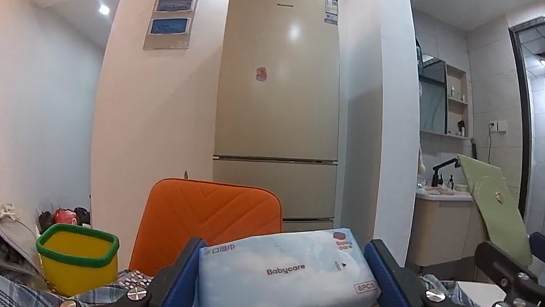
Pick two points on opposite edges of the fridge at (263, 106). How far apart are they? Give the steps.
True size ≈ 52.5 cm
Edge pixels: (216, 104), (339, 111)
Apparent size = sqrt((339 - 216)^2 + (111 - 104)^2) = 123 px
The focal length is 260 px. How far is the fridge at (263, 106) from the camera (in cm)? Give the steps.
Depth = focal length * true size / apparent size = 260 * 52.5 / 123 = 111.0 cm
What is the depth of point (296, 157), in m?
1.08
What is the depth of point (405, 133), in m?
1.24
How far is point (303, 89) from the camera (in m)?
1.07
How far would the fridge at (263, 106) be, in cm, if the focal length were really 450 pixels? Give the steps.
Depth = focal length * true size / apparent size = 450 * 52.5 / 123 = 192.1 cm
